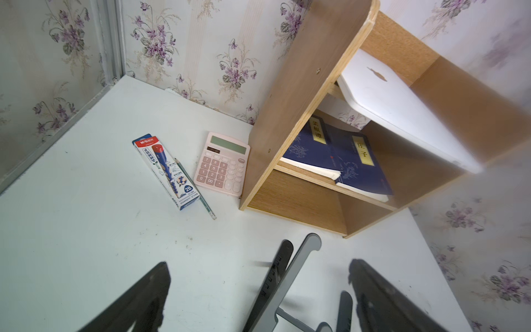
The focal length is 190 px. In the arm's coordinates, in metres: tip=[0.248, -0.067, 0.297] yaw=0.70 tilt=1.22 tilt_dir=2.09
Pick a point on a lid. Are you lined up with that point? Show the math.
Lid: pixel (377, 93)
Where the gripper would land, going straight down: (183, 313)
Offset right in the picture: about 0.151 m
Offset up in the picture: about 0.202 m
Picture right, in the arm's axes = (cos(yaw), sin(yaw)) = (cos(0.70), sin(0.70)) = (0.765, 0.644)
Picture up, in the arm's axes = (-sin(yaw), cos(yaw)) = (-0.644, 0.765)
Move = offset right * picture right + offset up * picture up = 0.151 * (0.765, 0.644) + 0.202 * (-0.644, 0.765) = (-0.015, 0.252) m
Goal = tip + move = (0.248, -0.067) + (-0.015, 0.252) = (0.233, 0.185) m
Distance to move = sqrt((-0.015)^2 + 0.252^2) = 0.252 m
Lined up (within 0.02 m)? 0.252 >= 0.02, so no
